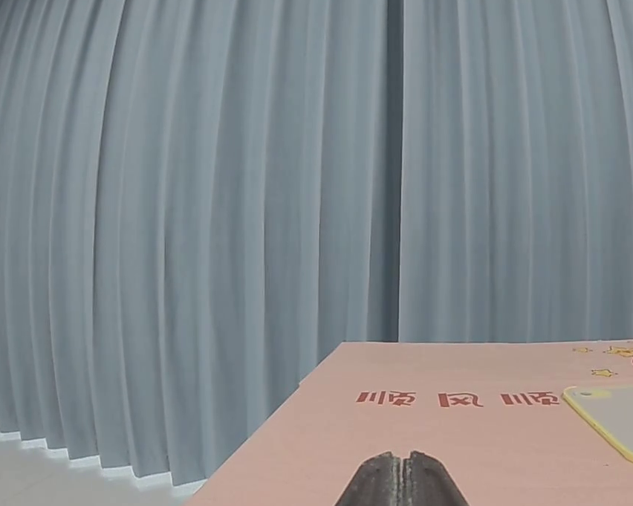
Q: How far away from the viewer does point <256, 13> sit, in metres? Tell me briefly.
A: Around 1.40 metres.
Q: How far does point <623, 389> lie from the point of view of this shot, in metres? Tell me briefly.
A: That's 0.36 metres.
Q: how far away is point <263, 335> from the camera in this shot
Use metres. Tell me briefly.
A: It's 1.32 metres away.
Q: how far apart point <623, 389> and point <35, 220>
Use metres. Tell me briefly.
A: Somewhere around 2.11 metres.
Q: Check whether point <35, 220> lies at a greater depth than point <336, 105>.
A: Yep
Q: Let me know the depth of point <235, 274>. Use metres. Tell me briefly.
A: Roughly 1.40 metres.
